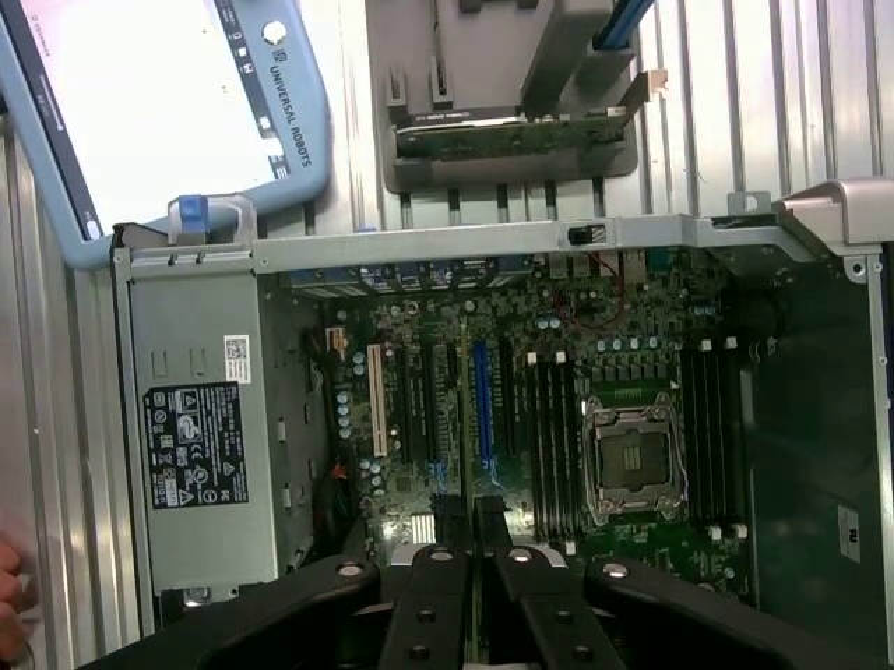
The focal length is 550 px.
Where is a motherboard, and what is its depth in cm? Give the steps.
Location: (560, 384)
Opposite edges: (340, 445), (737, 421)
Apparent size = sqrt((737 - 340)**2 + (445 - 421)**2) = 398 px
True size ~ 31.5 cm
Distance = focal length * true size / apparent size = 550 * 31.5 / 398 = 43.5 cm
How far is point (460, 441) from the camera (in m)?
0.433
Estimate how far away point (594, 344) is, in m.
0.434
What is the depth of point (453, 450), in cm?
43.4
